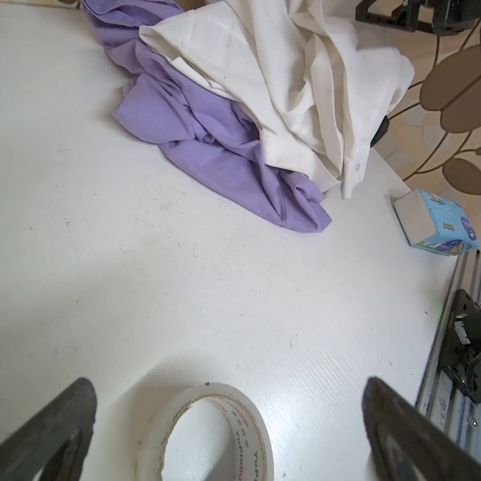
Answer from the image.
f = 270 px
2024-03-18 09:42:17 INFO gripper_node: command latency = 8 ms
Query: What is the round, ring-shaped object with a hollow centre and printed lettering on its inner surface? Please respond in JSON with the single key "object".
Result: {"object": "roll of tape"}
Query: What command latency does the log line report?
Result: The log line reports a command latency of 8 ms.
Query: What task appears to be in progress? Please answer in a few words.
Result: Possibly picking up the tape roll.
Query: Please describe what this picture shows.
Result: The picture shows a white tabletop seen from a gripper-mounted camera, with crumpled purple and cream fabric, a roll of tape, and a small blue and white box near the table's edge.
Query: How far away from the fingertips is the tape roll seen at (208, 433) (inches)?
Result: 6.5 in
